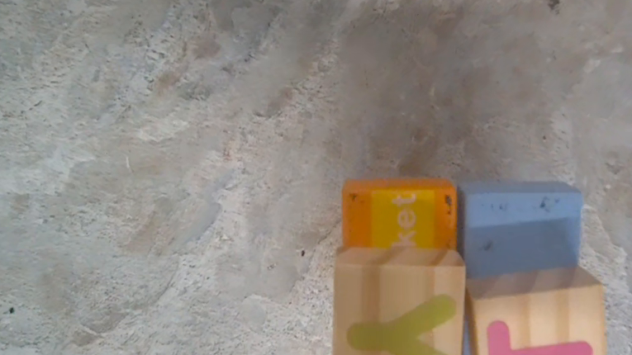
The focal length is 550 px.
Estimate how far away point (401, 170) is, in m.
0.195
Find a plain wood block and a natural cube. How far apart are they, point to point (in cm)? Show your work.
Plain wood block: at (537, 313), depth ≈ 12.4 cm
Natural cube: at (399, 289), depth ≈ 12.2 cm
Offset across the image ≈ 3.1 cm
Depth offset = 12.4 - 12.2 = 0.2 cm
Straight-line distance = √(offset across the image² + depth offset²) = √(3.1² + 0.2²) = 3.1 cm
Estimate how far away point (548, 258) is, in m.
0.137
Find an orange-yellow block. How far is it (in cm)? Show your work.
Pixel: (394, 213)
Edges: (342, 214), (458, 214)
Size in pixels = 458 - 342 = 116 px
True size ≈ 2.8 cm
Distance = focal length · true size / size in pixels = 550 · 2.8 / 116 = 13.3 cm
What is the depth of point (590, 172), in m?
0.197
